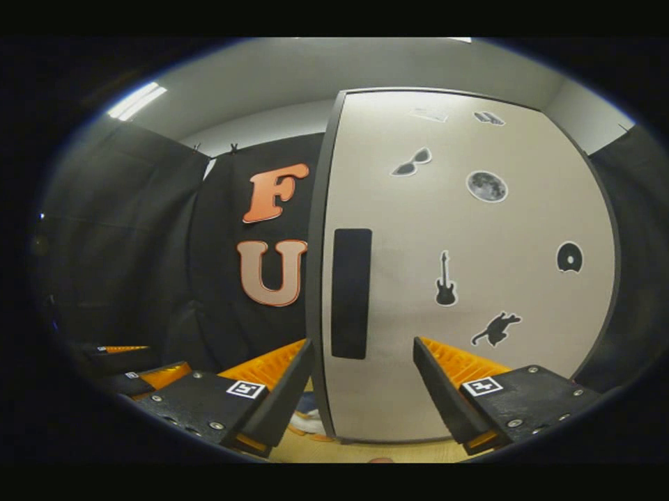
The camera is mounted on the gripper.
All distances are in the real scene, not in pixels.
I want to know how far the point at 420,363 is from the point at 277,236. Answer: They're about 0.546 meters apart.
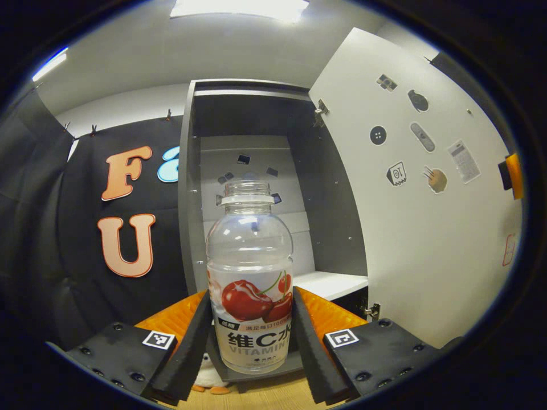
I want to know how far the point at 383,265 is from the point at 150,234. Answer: They're about 0.791 meters apart.
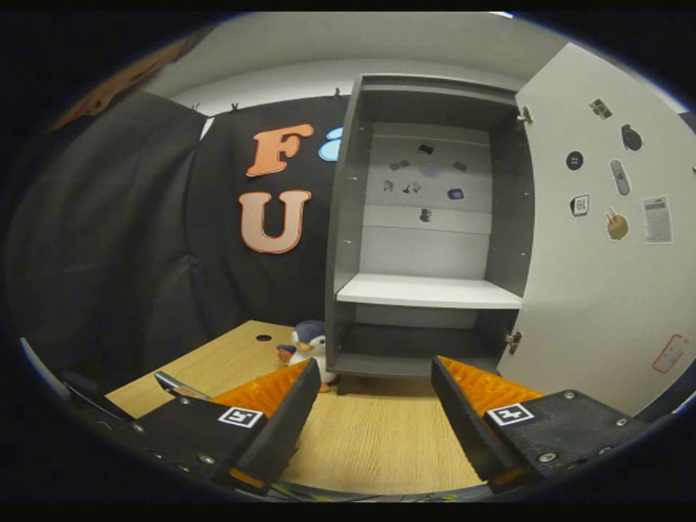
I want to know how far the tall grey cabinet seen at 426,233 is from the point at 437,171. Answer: They're about 0.130 meters apart.
